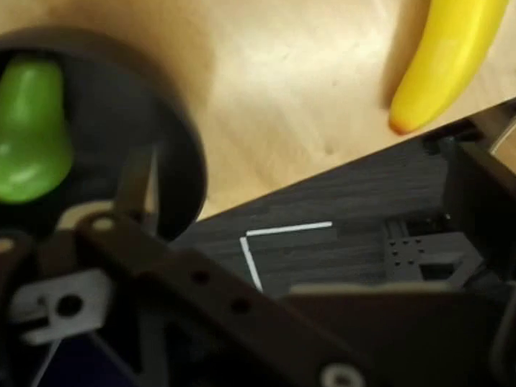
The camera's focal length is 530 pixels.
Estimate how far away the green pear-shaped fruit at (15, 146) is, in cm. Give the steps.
True size ≈ 8.1 cm
Edges: (5, 69), (23, 202)
Apparent size = √((23 - 5)² + (202 - 69)²) = 134 px
Depth = focal length × true size / apparent size = 530 × 8.1 / 134 = 32.0 cm
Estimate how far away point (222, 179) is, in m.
0.391
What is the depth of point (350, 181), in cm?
155.5
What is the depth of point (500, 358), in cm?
7.1
